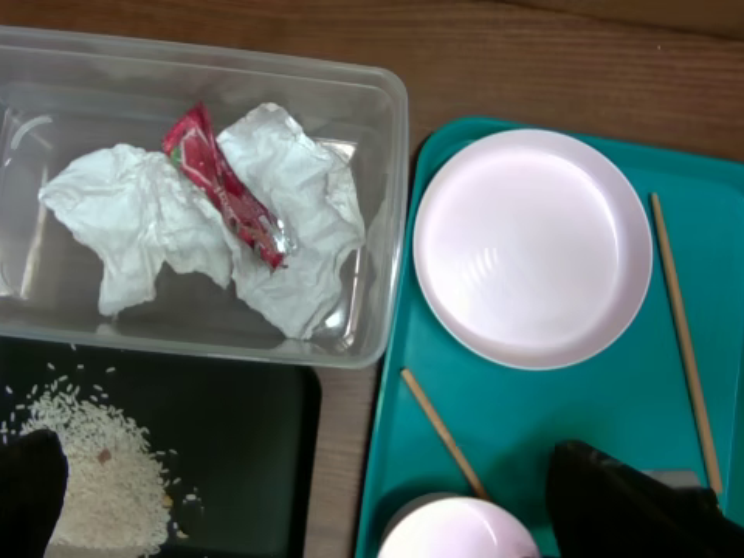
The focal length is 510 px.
The red packet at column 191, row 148 is located three hundred nine millimetres from the end effector's fingertips.
Relative to the end effector, the plate at column 532, row 233 falls on the right.
The plate at column 532, row 233 appears at a camera distance of four hundred nine millimetres.
The side of the gripper that the chopstick at column 695, row 385 is on is the right.
